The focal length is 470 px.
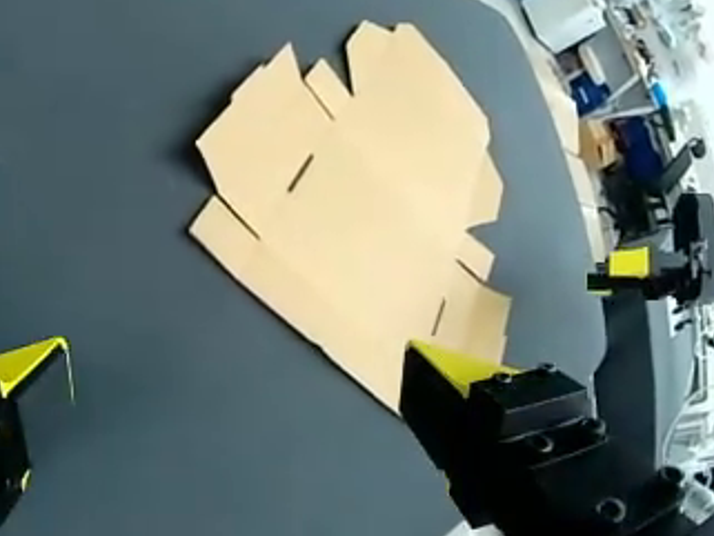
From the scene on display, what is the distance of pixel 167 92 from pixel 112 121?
0.161 ft

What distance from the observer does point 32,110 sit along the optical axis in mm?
215

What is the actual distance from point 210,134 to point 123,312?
0.434 feet

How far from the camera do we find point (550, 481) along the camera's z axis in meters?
0.067

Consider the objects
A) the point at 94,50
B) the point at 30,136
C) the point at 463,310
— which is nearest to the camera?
the point at 30,136

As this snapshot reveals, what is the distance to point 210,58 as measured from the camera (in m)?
0.312

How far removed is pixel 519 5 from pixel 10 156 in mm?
4201

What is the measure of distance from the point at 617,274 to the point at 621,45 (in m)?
4.251

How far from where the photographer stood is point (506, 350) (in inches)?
20.46

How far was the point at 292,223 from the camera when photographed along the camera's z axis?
1.100ft

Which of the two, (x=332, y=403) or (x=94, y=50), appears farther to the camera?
(x=332, y=403)

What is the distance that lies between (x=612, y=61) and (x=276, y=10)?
170.02 inches

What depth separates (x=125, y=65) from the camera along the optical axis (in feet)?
0.861

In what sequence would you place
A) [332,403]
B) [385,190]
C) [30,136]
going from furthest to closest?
[385,190]
[332,403]
[30,136]

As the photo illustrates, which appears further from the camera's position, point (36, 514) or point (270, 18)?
point (270, 18)

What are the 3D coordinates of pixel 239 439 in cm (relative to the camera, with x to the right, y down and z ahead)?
(-6.8, 11.1, 27.9)

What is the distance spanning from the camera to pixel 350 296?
0.362 m

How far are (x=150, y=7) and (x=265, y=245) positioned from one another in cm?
19.8

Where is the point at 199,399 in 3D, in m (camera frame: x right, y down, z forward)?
(-0.090, 0.082, 0.265)

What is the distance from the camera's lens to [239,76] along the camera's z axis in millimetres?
328

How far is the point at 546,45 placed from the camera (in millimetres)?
3537

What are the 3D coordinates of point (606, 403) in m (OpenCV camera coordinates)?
(0.780, 0.435, 1.259)

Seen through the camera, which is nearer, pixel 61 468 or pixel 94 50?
pixel 61 468
